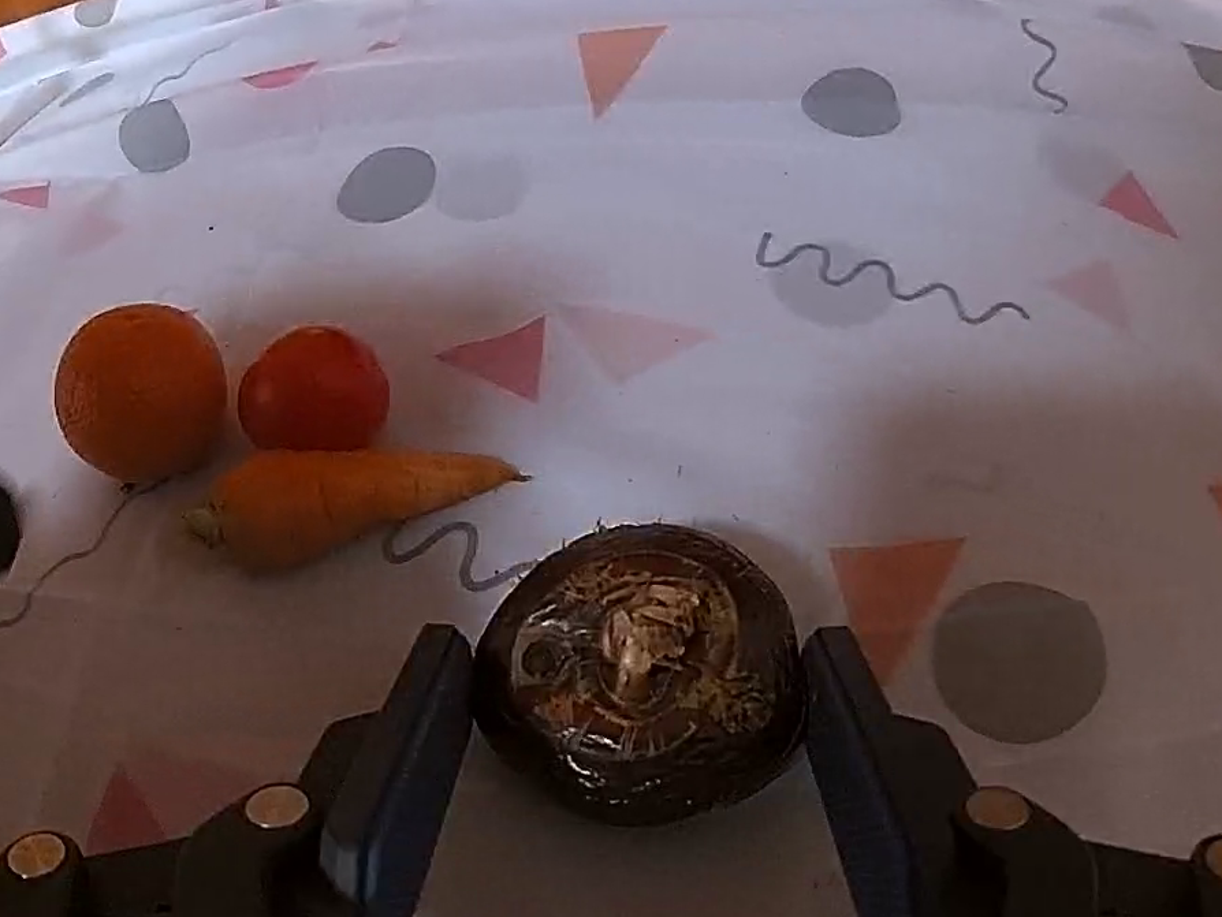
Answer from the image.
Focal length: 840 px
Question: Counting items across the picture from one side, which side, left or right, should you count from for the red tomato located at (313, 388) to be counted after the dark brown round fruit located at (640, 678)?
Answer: Right.

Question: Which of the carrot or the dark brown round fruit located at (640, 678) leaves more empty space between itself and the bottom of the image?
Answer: The carrot.

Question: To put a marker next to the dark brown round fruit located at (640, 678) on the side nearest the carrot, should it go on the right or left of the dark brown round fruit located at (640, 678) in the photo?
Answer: Left.

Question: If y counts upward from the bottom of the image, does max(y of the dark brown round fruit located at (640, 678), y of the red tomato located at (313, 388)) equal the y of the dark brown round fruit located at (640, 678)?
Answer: No.

